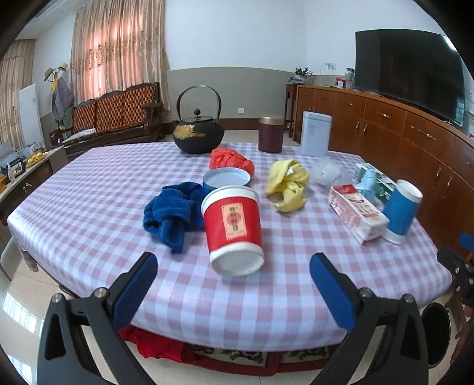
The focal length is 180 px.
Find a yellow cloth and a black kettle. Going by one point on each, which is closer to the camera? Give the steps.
Yellow cloth: at (287, 185), depth ≈ 29.5 cm
Black kettle: at (198, 135), depth ≈ 43.2 cm
Comparison: 29.5 < 43.2
Closer to the camera: yellow cloth
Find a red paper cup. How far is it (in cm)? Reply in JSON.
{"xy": [233, 228], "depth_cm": 16.9}
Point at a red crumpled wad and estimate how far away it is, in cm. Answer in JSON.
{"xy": [231, 158], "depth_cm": 33.8}
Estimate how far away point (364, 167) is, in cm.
33.8
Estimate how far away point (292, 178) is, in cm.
29.2
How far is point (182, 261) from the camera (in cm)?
19.7
